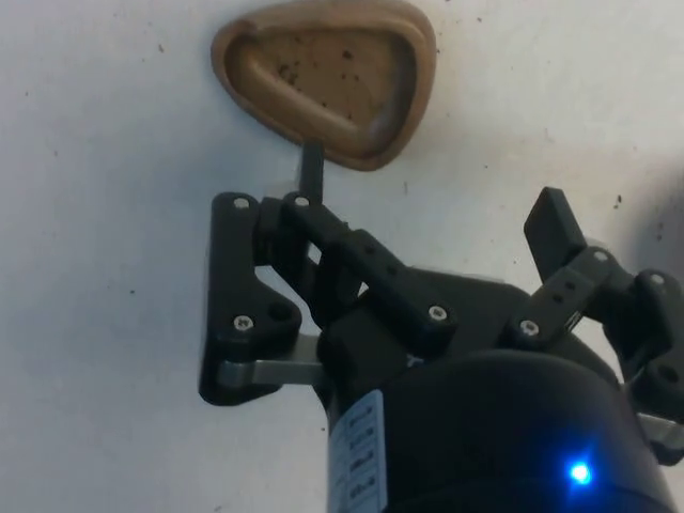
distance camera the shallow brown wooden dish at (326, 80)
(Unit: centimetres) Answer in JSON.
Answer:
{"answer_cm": 29.8}
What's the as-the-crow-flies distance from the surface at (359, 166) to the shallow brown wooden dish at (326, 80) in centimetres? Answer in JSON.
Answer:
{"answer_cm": 4.7}
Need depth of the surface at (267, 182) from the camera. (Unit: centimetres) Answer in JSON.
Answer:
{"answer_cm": 33.7}
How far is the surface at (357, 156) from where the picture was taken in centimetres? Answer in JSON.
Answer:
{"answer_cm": 32.1}
